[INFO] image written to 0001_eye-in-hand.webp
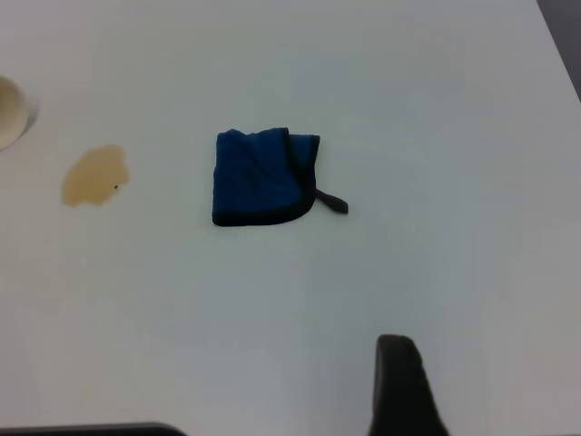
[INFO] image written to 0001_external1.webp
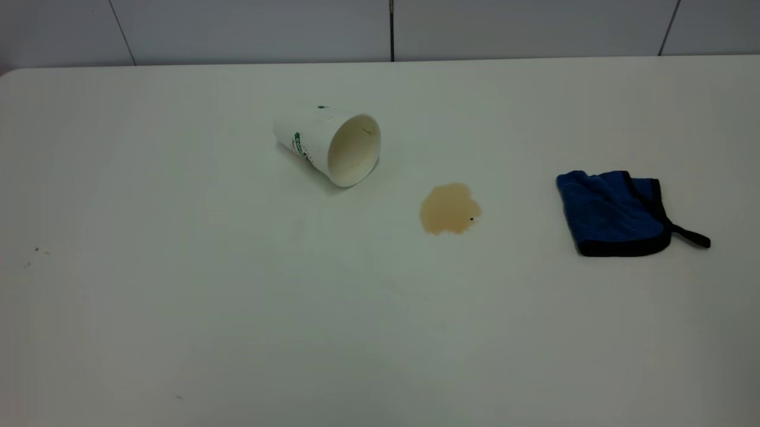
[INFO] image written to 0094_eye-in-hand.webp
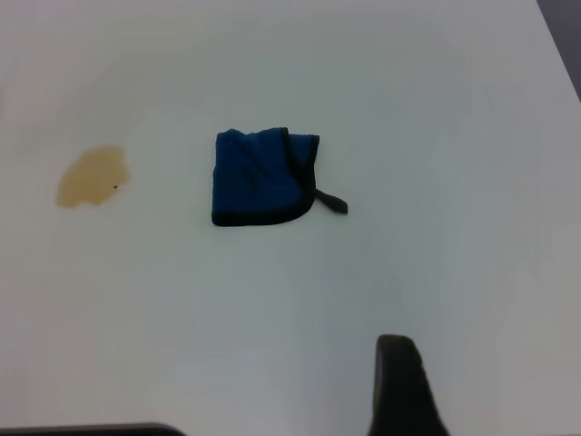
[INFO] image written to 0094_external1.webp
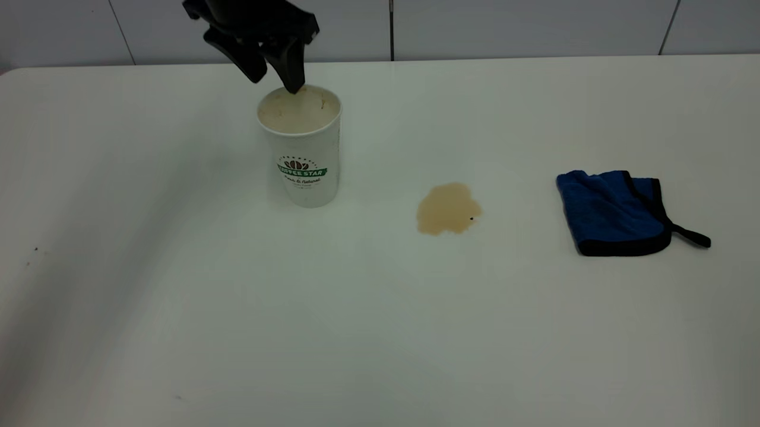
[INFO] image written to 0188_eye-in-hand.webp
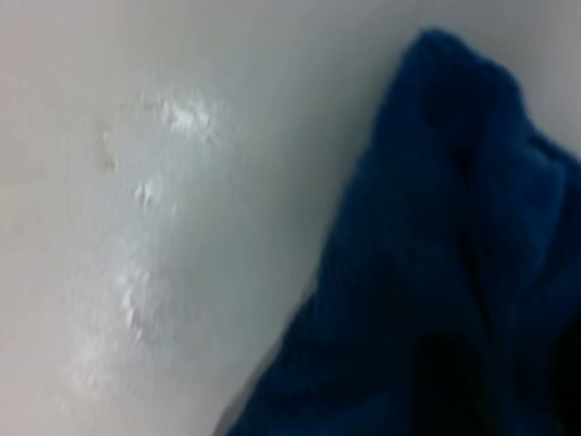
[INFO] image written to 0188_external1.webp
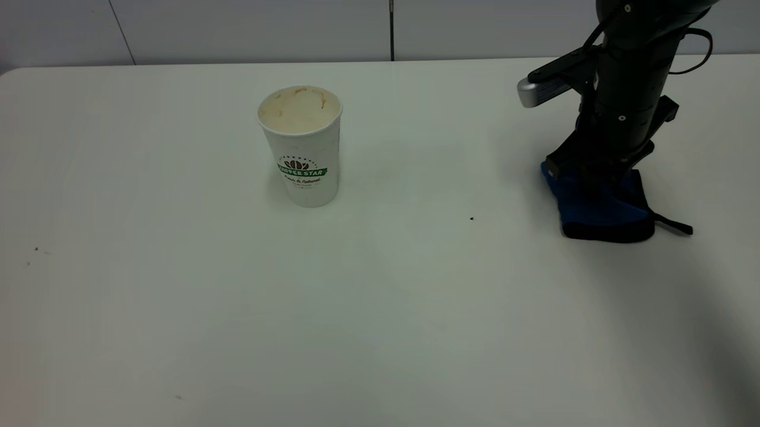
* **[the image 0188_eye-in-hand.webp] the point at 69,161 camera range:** 12.7 centimetres.
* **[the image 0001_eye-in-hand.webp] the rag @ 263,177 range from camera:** 57.8 centimetres.
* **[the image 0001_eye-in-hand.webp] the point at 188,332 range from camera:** 49.1 centimetres.
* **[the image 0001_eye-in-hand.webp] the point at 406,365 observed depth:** 11.2 centimetres.
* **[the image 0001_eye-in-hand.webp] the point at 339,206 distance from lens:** 55.7 centimetres.
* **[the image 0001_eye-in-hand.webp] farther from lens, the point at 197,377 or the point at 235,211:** The point at 235,211.
